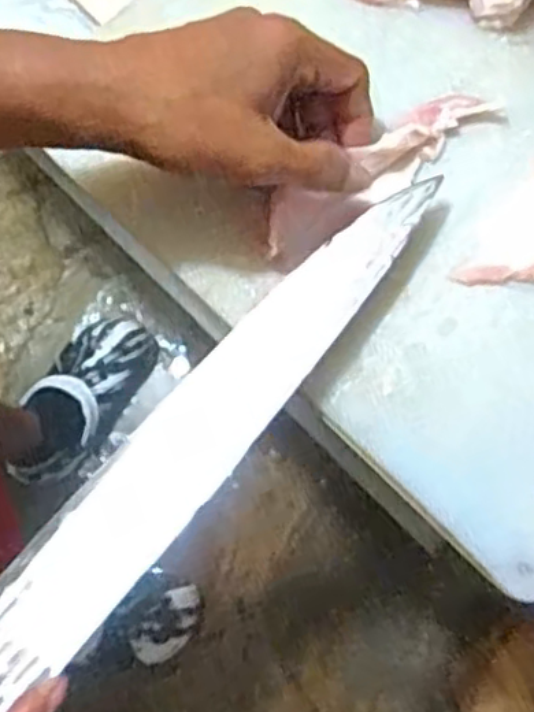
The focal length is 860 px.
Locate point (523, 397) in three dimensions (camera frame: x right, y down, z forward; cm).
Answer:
(11.7, 1.8, 39.4)

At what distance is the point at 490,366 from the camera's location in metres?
0.396

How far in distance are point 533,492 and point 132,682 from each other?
2.844 feet

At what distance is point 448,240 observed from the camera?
15.93 inches

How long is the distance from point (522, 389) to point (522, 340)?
23 mm

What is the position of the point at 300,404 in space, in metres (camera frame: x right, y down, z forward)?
(0.036, 0.050, 0.923)

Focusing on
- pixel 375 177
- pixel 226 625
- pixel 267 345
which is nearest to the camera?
pixel 267 345

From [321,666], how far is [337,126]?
0.901 m

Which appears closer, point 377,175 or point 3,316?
point 377,175

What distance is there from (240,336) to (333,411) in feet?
0.190

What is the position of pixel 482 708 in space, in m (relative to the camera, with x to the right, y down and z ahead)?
(0.233, 0.377, 0.961)

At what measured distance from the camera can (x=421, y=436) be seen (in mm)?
390

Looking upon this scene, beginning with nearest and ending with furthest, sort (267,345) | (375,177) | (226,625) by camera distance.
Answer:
(267,345) → (375,177) → (226,625)

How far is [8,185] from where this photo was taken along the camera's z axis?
1201 mm

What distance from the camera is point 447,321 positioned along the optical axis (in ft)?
1.306

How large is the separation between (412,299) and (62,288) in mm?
889

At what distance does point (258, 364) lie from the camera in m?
0.370

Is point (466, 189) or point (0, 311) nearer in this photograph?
point (466, 189)

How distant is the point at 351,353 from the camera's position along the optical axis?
15.66 inches

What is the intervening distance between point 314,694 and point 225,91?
3.139 feet

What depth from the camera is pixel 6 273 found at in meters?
1.219

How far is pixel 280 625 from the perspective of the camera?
114.0 centimetres

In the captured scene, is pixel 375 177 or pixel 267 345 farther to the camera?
pixel 375 177
